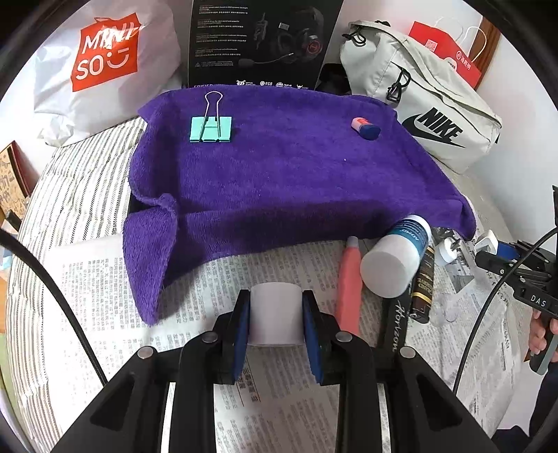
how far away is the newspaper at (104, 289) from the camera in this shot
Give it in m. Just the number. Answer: 0.108
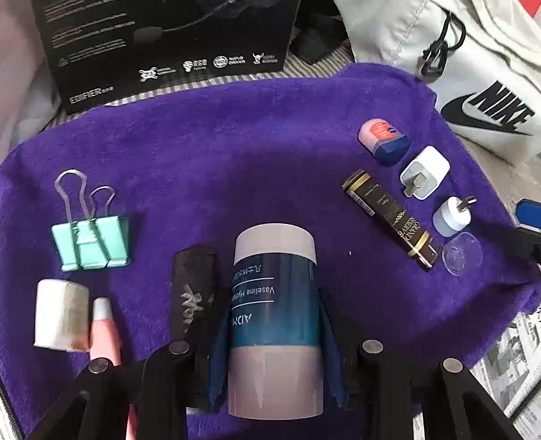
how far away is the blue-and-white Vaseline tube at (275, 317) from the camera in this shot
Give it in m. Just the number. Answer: 0.089
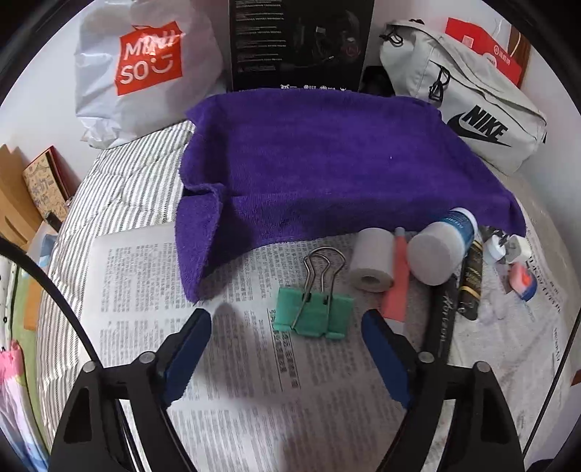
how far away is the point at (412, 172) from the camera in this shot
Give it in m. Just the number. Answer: 0.199
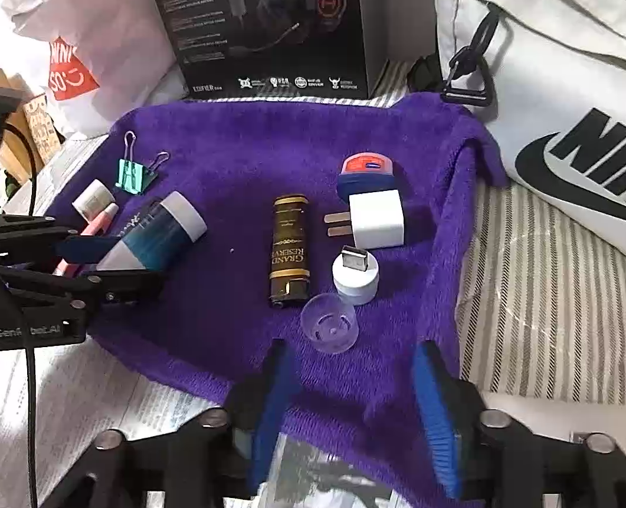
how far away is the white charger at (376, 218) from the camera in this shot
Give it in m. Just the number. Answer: 0.191
